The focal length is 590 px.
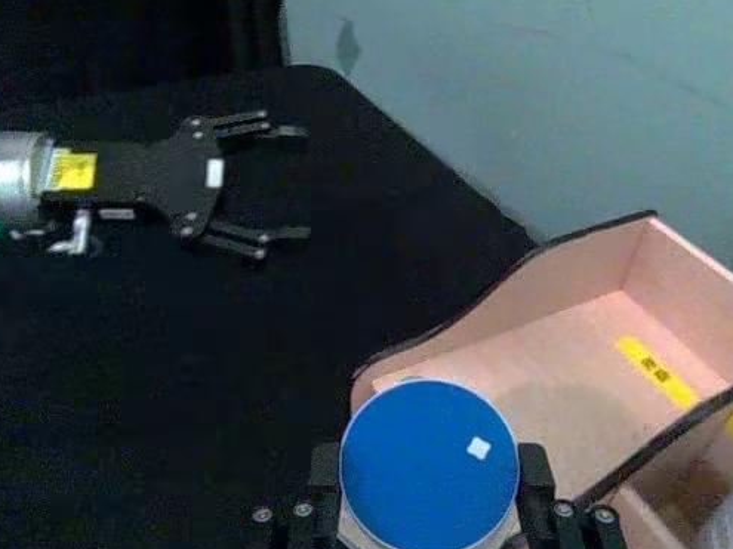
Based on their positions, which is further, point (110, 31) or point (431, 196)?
point (110, 31)

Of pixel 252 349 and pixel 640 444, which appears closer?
pixel 640 444

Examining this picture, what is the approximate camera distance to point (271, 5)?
908 mm

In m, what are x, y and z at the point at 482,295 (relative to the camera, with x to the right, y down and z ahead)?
(0.060, 0.011, 0.301)

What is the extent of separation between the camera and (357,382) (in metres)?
0.295

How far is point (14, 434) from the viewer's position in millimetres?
375

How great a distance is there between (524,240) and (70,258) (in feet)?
1.304

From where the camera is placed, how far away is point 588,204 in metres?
0.469

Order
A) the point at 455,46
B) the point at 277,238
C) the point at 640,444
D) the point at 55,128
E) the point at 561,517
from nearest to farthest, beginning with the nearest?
the point at 561,517 < the point at 640,444 < the point at 277,238 < the point at 455,46 < the point at 55,128

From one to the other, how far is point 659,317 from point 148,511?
0.314m

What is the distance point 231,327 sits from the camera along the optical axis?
17.51 inches

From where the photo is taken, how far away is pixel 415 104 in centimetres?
66.6

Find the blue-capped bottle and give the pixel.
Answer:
[428, 466]

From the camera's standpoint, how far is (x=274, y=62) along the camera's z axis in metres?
0.971

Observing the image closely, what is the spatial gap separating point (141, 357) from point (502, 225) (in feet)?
1.087

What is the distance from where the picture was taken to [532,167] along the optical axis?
0.518m

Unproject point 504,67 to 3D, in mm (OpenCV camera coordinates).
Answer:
(122, -183, 510)

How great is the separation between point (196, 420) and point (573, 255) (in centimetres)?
25.6
